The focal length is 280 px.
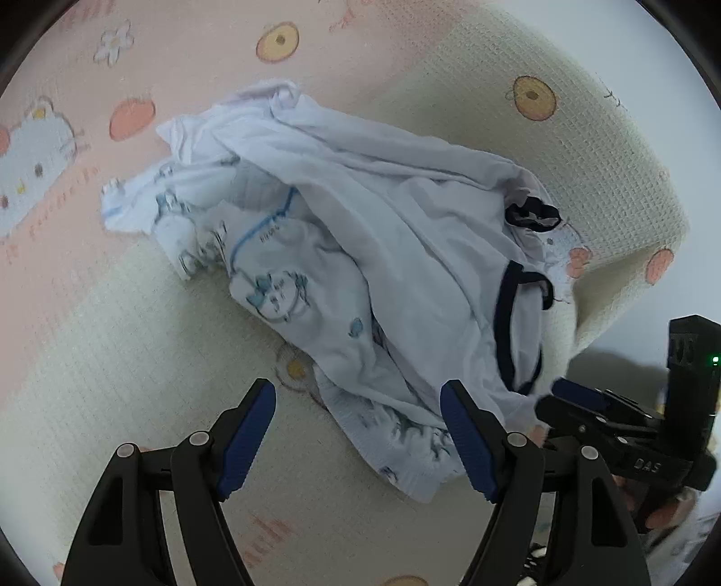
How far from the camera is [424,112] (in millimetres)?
285

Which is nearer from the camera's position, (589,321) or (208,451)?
(208,451)

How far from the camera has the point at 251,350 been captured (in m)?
0.175

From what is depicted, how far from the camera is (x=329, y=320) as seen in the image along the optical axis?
0.166 meters

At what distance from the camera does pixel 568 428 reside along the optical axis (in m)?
0.143

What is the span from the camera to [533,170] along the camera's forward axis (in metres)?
0.257

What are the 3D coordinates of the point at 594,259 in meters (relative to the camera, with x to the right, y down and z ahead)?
(0.308, -0.059, 0.258)

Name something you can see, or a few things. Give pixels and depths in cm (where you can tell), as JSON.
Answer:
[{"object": "printed garment", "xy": [280, 289]}, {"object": "cartoon-print blanket", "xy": [135, 361], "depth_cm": 14.2}]

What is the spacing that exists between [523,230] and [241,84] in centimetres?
39.1

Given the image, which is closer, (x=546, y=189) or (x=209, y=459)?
(x=209, y=459)

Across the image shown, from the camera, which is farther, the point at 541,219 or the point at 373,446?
the point at 541,219

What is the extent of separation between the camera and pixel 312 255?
0.580 feet

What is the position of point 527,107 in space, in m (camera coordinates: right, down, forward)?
(0.200, -0.232, 0.219)

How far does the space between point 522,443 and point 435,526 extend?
5.98 inches

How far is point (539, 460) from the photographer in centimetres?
5.8

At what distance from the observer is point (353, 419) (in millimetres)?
171

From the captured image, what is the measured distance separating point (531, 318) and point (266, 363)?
23.6 cm

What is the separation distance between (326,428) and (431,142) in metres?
0.285
